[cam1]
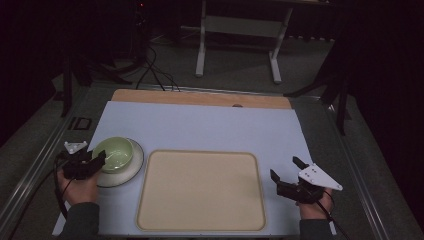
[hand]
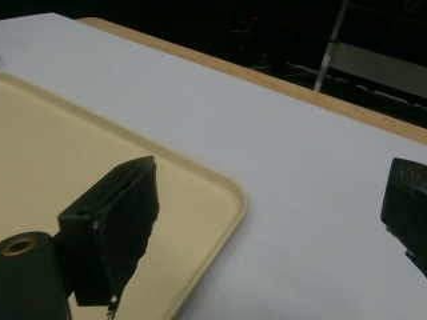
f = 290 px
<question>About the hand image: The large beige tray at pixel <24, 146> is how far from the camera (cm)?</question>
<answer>Roughly 30.3 centimeters.</answer>
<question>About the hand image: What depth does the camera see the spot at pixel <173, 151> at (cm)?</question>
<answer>The spot at pixel <173, 151> sits about 30.0 centimeters away.</answer>
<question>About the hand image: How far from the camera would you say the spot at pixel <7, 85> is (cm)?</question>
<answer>The spot at pixel <7, 85> sits about 38.5 centimeters away.</answer>
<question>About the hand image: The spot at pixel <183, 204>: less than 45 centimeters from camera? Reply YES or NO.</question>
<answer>YES.</answer>
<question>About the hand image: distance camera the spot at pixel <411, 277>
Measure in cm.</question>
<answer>It's about 21.9 centimeters away.</answer>
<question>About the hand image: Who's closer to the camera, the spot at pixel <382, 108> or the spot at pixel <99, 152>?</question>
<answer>I'd say the spot at pixel <99, 152>.</answer>
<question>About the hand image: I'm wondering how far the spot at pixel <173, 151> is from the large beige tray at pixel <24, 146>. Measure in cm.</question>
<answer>roughly 14.6 centimeters</answer>
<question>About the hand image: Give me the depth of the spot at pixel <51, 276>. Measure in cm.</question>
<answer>Roughly 5.4 centimeters.</answer>
